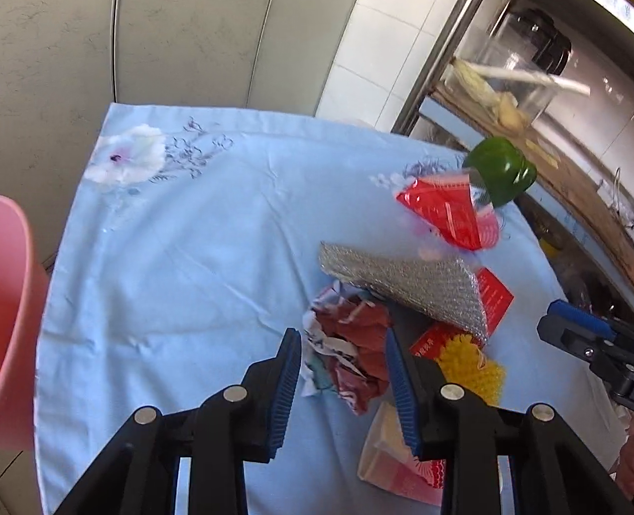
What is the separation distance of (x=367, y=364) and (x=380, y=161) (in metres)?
0.249

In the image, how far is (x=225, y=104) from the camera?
75.1cm

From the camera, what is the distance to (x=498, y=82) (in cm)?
47.7

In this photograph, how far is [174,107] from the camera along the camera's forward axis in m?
0.282

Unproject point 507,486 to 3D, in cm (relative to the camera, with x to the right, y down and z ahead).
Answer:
(13.6, 17.1, 14.6)

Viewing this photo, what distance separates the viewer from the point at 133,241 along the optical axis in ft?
0.647

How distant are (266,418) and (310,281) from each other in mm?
151

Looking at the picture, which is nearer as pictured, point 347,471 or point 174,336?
point 347,471

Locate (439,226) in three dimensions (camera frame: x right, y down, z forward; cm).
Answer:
(12.1, -3.1, 28.9)

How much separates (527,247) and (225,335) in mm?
361

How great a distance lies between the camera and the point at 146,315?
0.171 metres

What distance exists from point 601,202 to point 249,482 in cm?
85.4

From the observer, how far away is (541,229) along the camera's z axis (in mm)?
684

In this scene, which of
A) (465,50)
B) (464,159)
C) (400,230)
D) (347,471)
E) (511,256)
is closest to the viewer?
(347,471)

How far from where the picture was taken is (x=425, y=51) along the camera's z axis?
2.492ft

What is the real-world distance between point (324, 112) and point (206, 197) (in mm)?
1040

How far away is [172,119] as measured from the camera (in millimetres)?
274

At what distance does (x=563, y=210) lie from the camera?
1.365 ft

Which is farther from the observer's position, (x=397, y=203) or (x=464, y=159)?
(x=464, y=159)

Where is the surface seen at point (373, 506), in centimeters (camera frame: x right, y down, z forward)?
(2.9, 14.6, 13.4)

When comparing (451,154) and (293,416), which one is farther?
(451,154)

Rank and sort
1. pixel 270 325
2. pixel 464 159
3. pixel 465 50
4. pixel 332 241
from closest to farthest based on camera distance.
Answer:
1. pixel 270 325
2. pixel 332 241
3. pixel 464 159
4. pixel 465 50

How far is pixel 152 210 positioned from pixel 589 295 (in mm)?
1038
